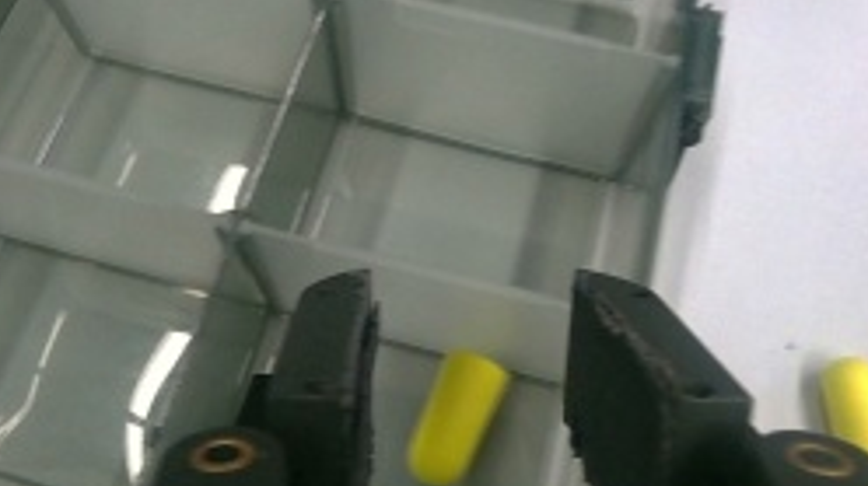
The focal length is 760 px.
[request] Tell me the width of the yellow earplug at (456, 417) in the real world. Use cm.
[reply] Roughly 1.1 cm
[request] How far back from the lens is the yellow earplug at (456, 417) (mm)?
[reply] Roughly 138 mm
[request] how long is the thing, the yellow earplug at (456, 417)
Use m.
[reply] Roughly 0.025 m
